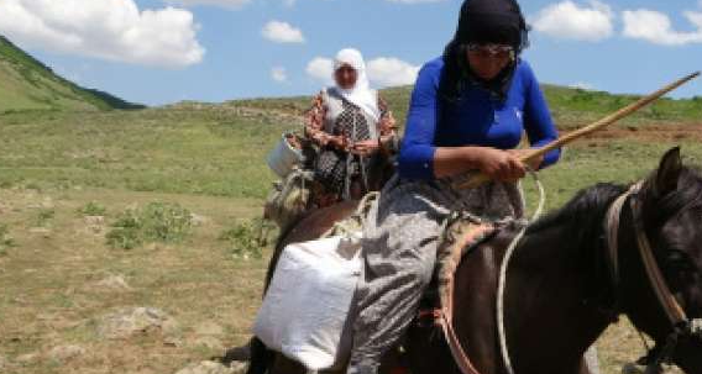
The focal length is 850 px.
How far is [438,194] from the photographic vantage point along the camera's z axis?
13.6 ft

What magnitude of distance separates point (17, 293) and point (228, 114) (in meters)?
52.4

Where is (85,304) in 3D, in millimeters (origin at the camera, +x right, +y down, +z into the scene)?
(-3200, 1455, 10891)

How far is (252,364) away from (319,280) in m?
1.68

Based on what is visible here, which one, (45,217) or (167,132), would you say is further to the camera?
(167,132)

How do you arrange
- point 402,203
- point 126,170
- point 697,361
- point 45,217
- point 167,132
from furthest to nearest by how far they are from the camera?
point 167,132 > point 126,170 > point 45,217 > point 402,203 > point 697,361

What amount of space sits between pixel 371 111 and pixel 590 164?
1453 inches

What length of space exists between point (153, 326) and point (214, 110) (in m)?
57.3

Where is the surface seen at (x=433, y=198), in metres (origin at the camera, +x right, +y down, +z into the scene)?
(0.40, 0.05, 4.15)

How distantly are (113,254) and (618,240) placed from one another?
41.6ft

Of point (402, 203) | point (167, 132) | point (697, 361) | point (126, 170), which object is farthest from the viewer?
point (167, 132)

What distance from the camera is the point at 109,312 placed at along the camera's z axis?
992 cm

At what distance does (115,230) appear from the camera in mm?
16588

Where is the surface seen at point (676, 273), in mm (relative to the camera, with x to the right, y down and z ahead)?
(1160, 303, 2914)

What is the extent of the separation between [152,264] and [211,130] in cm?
4295

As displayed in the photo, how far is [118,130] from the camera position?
181 feet

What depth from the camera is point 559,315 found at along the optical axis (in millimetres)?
3455

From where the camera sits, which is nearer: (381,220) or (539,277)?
(539,277)

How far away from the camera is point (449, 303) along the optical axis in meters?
3.79

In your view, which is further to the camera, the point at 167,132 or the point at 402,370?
the point at 167,132

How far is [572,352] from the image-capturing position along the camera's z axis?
3489 mm

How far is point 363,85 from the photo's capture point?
6741 millimetres

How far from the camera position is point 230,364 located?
795 cm
